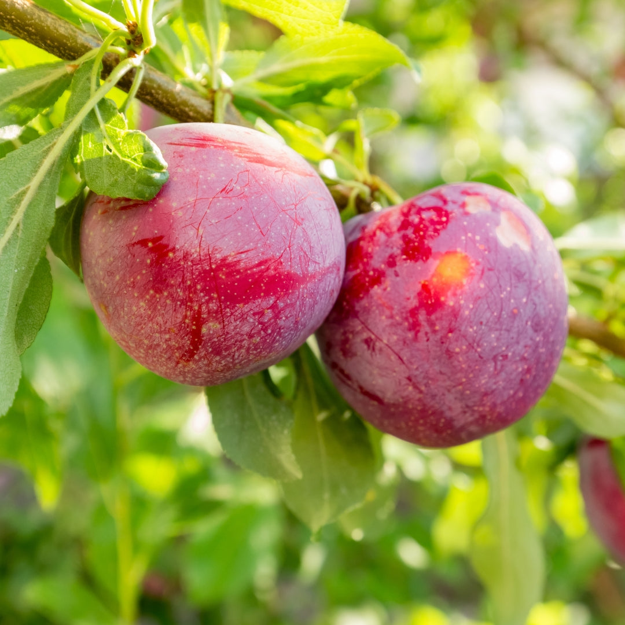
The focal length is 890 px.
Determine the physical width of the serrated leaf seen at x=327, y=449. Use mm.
17 mm

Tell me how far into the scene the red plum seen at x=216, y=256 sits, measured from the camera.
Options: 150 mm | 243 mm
150 mm

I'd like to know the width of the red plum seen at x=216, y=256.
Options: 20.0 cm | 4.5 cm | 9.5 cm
4.5 cm

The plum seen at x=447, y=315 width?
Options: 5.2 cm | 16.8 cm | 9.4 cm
5.2 cm

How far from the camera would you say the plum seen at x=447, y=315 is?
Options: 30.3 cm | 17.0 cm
17.0 cm

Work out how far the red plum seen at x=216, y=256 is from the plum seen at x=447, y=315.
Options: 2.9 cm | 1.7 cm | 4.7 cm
4.7 cm

